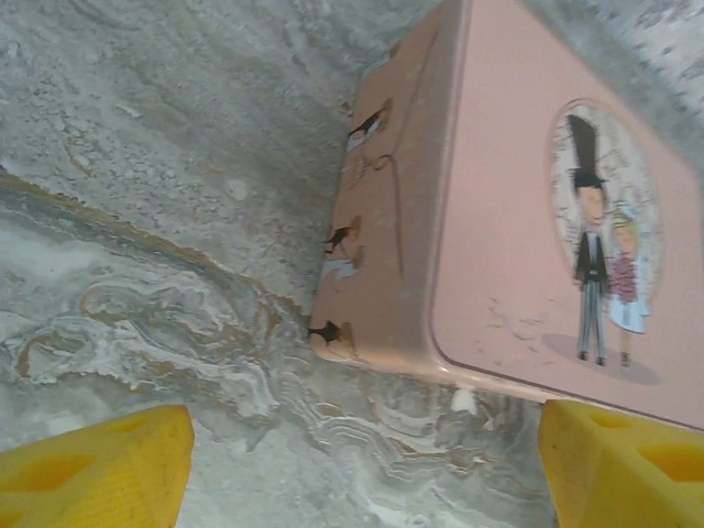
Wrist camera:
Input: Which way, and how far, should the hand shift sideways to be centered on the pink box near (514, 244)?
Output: 0.061 meters to the right
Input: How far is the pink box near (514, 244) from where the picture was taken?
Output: 0.173 meters
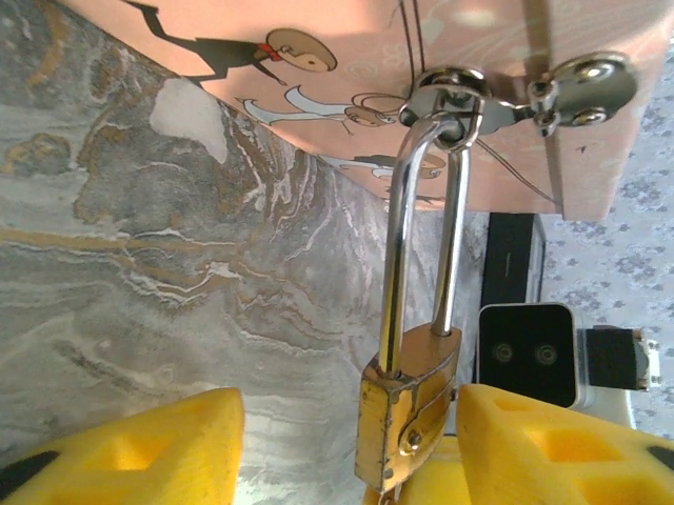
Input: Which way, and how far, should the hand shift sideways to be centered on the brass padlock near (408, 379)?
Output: 0.012 meters to the right
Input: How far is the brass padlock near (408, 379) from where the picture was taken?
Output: 0.081 meters
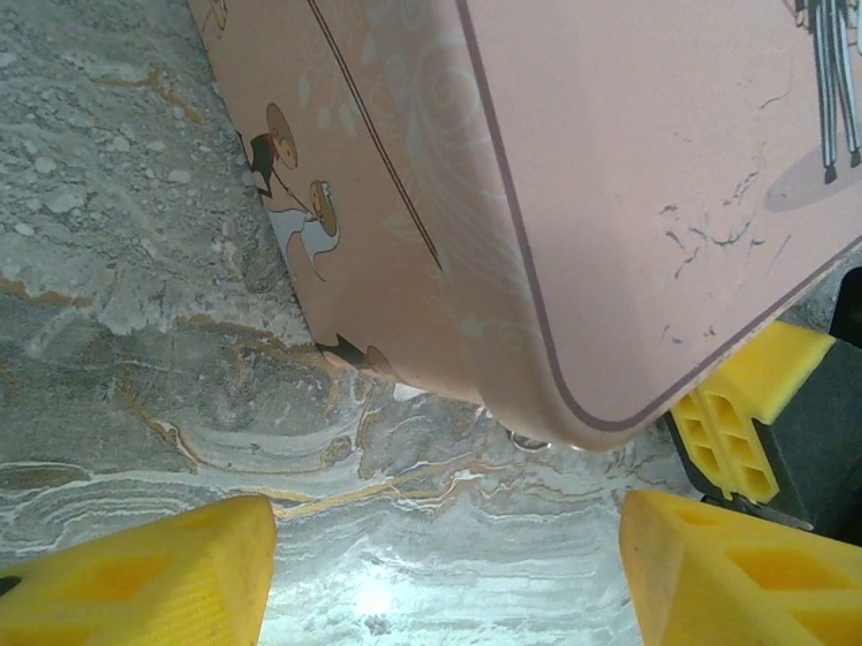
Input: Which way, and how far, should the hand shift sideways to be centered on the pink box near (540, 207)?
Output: 0.011 meters to the right
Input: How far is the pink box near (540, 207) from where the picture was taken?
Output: 0.063 meters
